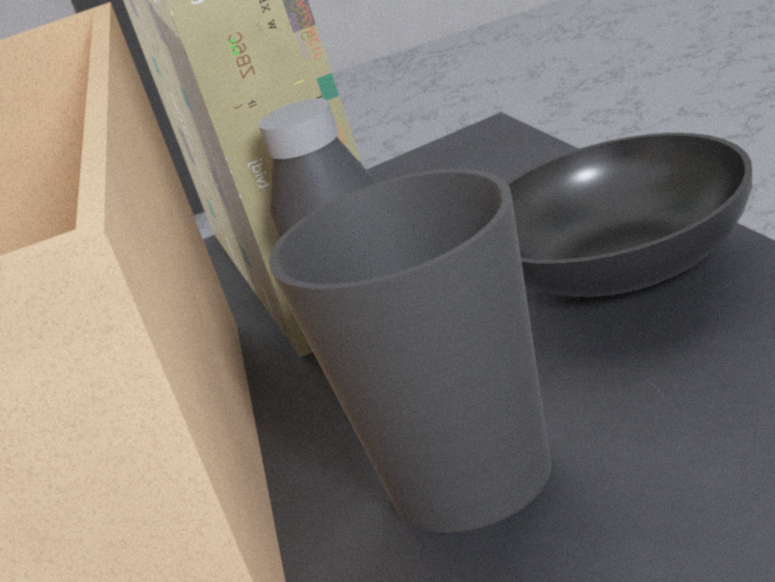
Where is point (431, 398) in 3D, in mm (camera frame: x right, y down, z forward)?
(14, 35, 458)

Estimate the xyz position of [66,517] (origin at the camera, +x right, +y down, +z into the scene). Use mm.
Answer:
(-88, 62, 385)

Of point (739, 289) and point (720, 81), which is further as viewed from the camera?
point (720, 81)

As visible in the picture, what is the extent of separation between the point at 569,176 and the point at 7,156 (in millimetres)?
264

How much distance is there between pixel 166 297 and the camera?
0.44m

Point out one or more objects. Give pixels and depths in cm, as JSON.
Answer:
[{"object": "bowl", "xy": [627, 211], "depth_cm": 66.5}]

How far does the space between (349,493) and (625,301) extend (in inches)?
6.07

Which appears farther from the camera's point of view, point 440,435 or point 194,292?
point 194,292

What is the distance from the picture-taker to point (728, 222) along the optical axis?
57.9cm

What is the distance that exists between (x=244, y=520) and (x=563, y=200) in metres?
0.29

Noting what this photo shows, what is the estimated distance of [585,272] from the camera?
573 mm

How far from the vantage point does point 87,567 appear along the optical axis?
0.39 meters

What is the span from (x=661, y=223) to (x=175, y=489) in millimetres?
333

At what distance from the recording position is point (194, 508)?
391 mm

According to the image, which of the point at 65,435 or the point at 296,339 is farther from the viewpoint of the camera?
the point at 296,339

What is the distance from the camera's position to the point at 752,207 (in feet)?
8.39

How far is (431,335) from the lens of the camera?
44.5cm

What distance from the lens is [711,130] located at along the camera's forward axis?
292.9 cm
